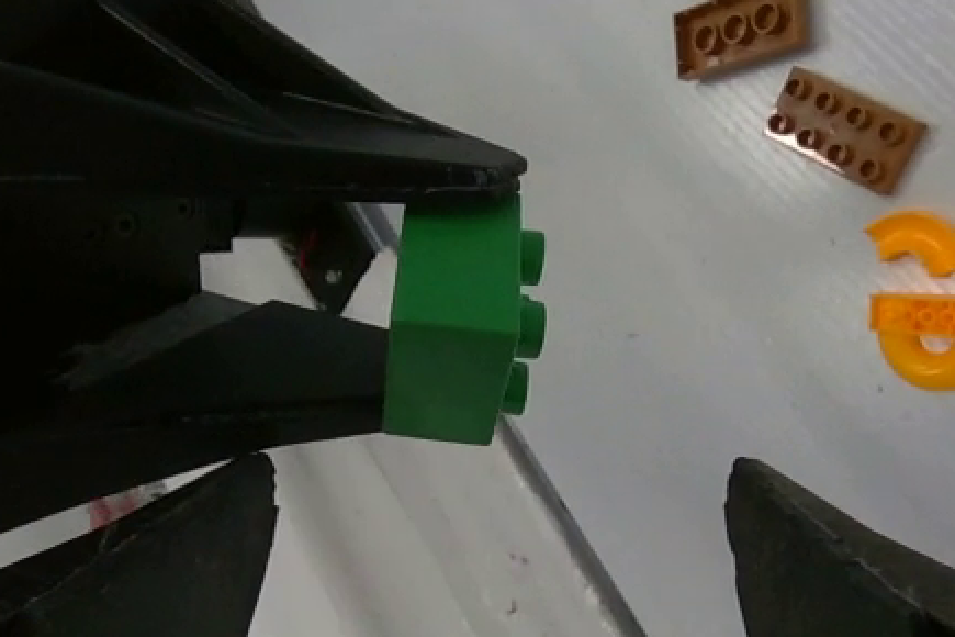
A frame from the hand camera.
Prompt: Determine whether the green brick is narrower than 4.5 cm. (yes/no)
Response: Yes.

Prompt: For this image, determine the depth of the green brick. Measure in centimetres.
Response: About 12.7 cm.

